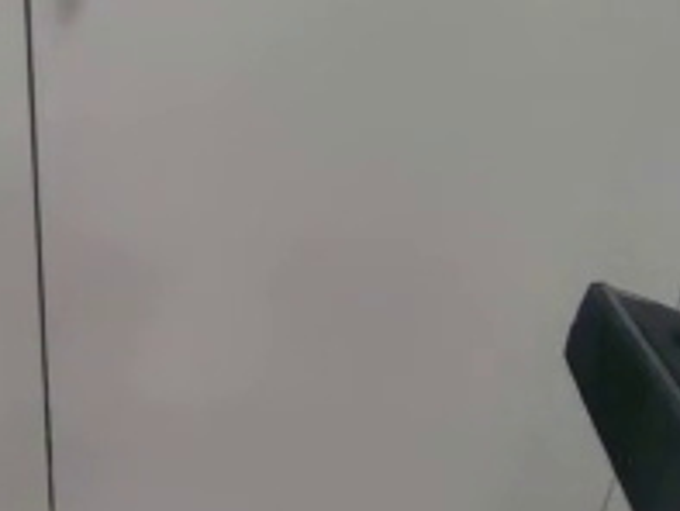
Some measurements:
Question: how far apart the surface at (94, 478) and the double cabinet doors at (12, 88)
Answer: 12.4 inches.

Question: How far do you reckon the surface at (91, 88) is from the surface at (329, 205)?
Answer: 6.5 inches.

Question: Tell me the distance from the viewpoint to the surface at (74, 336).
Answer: 28.7 inches.

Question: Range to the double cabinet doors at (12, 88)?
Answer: 24.6 inches.

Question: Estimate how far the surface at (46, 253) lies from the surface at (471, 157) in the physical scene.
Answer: 10.3 inches.

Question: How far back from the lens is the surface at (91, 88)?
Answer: 25.0 inches.

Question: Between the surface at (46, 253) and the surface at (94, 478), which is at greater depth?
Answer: The surface at (94, 478).

